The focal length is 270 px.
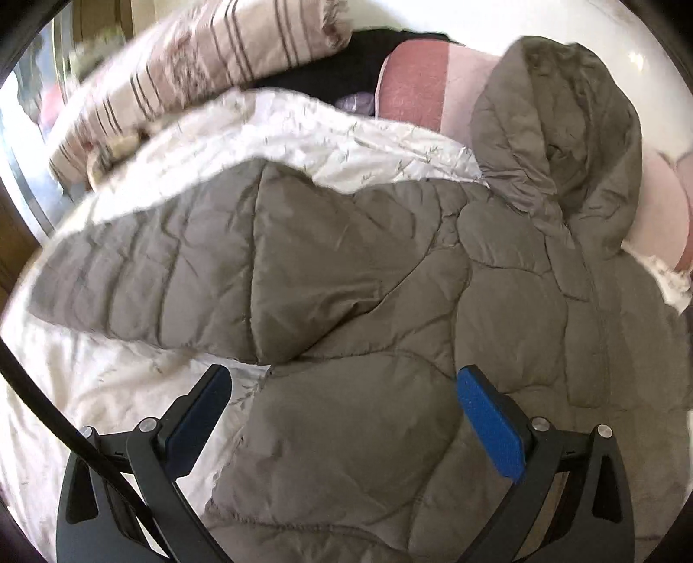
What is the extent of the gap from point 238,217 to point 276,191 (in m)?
0.033

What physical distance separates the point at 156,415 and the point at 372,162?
1.095ft

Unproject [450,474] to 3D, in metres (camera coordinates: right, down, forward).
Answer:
(0.049, 0.086, 0.094)

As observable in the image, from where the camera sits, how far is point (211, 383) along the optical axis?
8.8cm

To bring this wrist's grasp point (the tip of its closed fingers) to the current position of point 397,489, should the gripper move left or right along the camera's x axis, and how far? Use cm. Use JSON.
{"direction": "right", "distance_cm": 2.3}

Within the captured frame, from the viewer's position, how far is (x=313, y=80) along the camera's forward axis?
348 mm

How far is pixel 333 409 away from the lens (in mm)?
111

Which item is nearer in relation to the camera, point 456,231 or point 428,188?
point 456,231

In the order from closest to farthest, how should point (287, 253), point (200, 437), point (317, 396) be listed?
point (200, 437) < point (317, 396) < point (287, 253)

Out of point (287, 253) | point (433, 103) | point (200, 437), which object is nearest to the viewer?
point (200, 437)

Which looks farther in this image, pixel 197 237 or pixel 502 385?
pixel 197 237

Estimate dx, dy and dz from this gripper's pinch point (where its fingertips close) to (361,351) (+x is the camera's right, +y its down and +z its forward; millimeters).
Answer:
(9, -1, 8)

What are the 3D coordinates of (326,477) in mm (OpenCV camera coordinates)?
(-8, 80, 92)

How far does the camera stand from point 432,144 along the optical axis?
1.019 feet

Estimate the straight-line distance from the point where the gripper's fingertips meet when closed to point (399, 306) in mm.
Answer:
44

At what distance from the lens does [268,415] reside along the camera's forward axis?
0.368 ft

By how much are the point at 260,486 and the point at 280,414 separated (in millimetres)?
37

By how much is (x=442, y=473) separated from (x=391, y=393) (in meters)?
0.048

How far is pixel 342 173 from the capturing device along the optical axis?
0.288m

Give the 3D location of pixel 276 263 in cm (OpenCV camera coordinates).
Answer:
(-3.8, -1.3, 14.5)

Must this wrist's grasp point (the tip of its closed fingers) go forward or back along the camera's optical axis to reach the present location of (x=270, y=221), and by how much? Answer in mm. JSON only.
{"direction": "forward", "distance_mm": 29}

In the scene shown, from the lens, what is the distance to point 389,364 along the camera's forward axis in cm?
12.9

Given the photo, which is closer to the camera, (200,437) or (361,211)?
(200,437)

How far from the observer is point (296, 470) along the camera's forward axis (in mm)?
93

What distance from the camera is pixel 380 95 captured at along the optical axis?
0.342m

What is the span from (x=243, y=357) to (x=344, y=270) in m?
0.074

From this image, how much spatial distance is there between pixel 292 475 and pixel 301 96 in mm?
446
